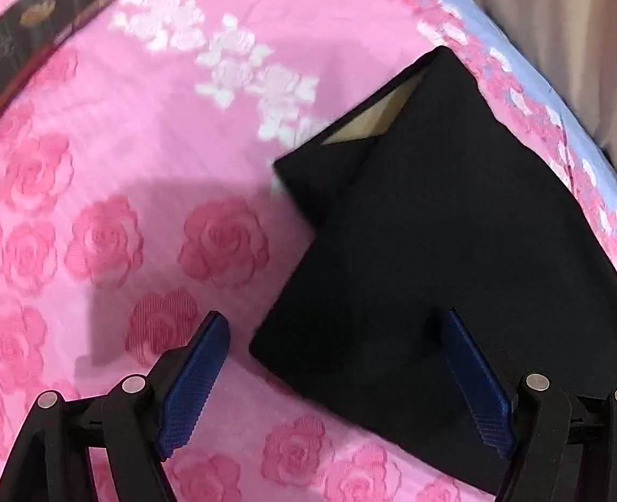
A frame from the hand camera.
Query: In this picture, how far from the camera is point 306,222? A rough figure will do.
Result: I'd say 150 millimetres.
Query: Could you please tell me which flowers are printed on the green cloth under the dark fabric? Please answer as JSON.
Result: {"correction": "The cloth under the dark fabric is pink, not green.", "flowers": "roses"}
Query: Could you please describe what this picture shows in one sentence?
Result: A piece of black fabric, partly folded, lies on a pink cloth with a rose pattern, with two dark gripper fingers with blue pads at the bottom of the view.
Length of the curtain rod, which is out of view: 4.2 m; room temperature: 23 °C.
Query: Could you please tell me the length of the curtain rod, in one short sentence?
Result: The curtain rod is 4.2 m long.
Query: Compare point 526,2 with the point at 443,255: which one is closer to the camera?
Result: the point at 443,255
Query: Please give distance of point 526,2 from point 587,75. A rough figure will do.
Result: 133 millimetres
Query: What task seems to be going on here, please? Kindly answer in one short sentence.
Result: The gripper seems to be handling or folding a piece of black fabric.
